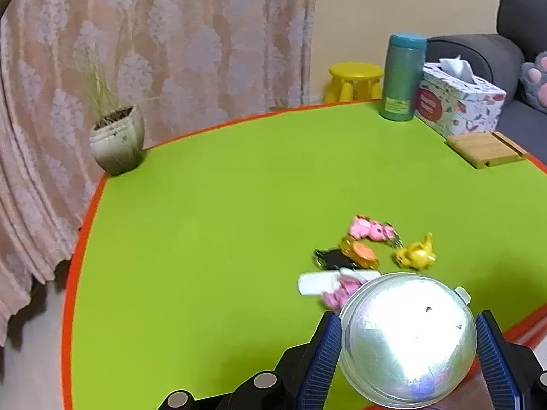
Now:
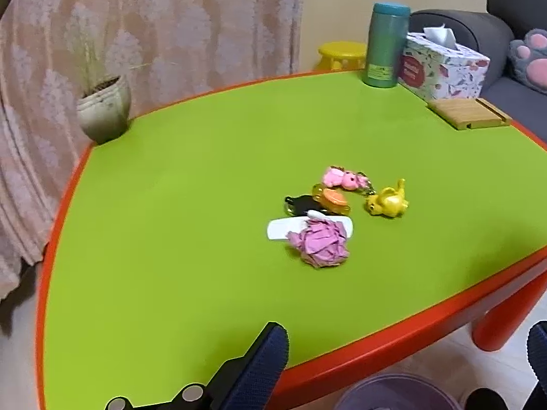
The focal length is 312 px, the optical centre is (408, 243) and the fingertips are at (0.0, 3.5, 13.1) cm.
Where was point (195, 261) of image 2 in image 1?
[227, 315]
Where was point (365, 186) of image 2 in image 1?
[392, 237]
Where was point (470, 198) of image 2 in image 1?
[492, 243]
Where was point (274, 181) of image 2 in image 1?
[300, 227]
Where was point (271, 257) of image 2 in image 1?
[304, 312]
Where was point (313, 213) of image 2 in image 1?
[345, 272]
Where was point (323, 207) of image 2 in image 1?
[353, 262]
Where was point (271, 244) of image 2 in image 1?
[303, 299]
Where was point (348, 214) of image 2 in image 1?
[377, 268]
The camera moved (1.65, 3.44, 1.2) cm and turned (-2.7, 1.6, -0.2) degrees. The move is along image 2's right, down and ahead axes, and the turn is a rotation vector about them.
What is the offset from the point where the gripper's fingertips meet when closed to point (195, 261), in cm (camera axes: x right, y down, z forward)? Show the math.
Same point in image 1: (227, 315)
Lens distortion: too large to triangulate
Depth by eye ≈ 21.6 cm
Right of the camera ≈ -17.8 cm
Down from the camera ≈ 1.5 cm
Offset = (right, down, depth) − fingertips = (-17.8, 1.5, 21.6) − (0.0, 3.5, 13.1) = (-17.8, -2.0, 8.5) cm
Would closing now pinch that exact spot? no
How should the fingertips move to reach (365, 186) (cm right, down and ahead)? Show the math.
Same point in image 1: (392, 237)
Lens distortion: small
With the camera's turn undone = (392, 237) rotated by (2.7, -1.6, 0.2) degrees = (383, 222)
Shift in y = 222 − 186 = 36 px
Pixels from centre = 222 − 243 = -21 px
Depth = (focal length × move down − pixels from centre × move ahead) / shift = (312 × 3.44 − (-21) × 1.2) / 36 = (1073.28 − (-25.2)) / 36 = 1098.48 / 36 = 30.5 cm
Right of the camera = (x − centre x) × depth / focal length = (365 − 408) × 30.5 / 312 = -4.2 cm
Down from the camera = (y − centre y) × depth / focal length = (186 − 243) × 30.5 / 312 = -5.6 cm
Offset = (right, down, depth) − fingertips = (-4.2, -5.6, 30.5) − (0.0, 3.5, 13.1) = (-4.2, -9.1, 17.4) cm
Would closing now pinch that exact spot? no
